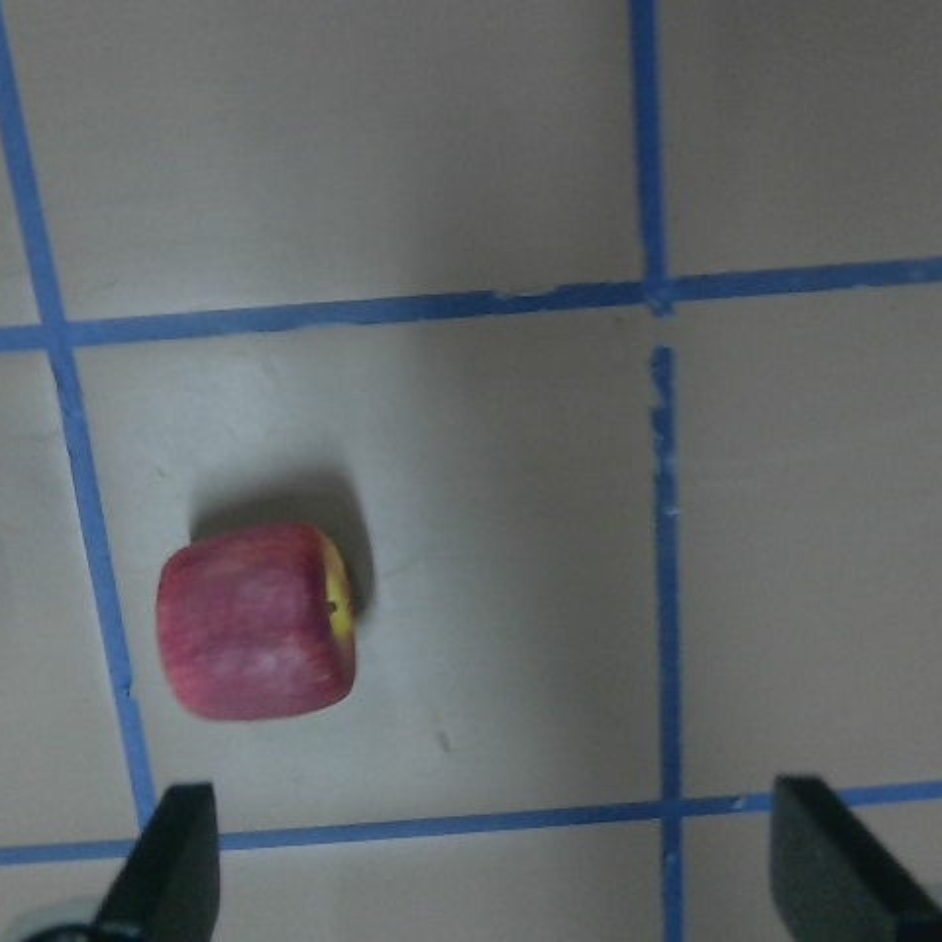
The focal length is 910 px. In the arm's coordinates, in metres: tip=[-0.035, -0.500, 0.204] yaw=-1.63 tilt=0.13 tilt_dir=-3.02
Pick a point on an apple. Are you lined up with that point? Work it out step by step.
Apple: pixel (252, 607)
Spot straight below the gripper: (436, 482)
Offset right in the picture ~ -0.069 m
Offset up in the picture ~ -0.029 m
Picture right, in the arm's axes = (cos(yaw), sin(yaw)) = (cos(-1.63), sin(-1.63)) = (-0.059, -0.998)
Picture up, in the arm's axes = (-sin(yaw), cos(yaw)) = (0.998, -0.059)
Move = offset right * picture right + offset up * picture up = -0.069 * (-0.059, -0.998) + (-0.029) * (0.998, -0.059) = (-0.025, 0.071) m
Target = tip + move = (-0.035, -0.500) + (-0.025, 0.071) = (-0.060, -0.429) m
Distance to move = sqrt((-0.025)**2 + 0.071**2) = 0.075 m
Lined up (within 0.02 m)? 0.075 >= 0.02, so no
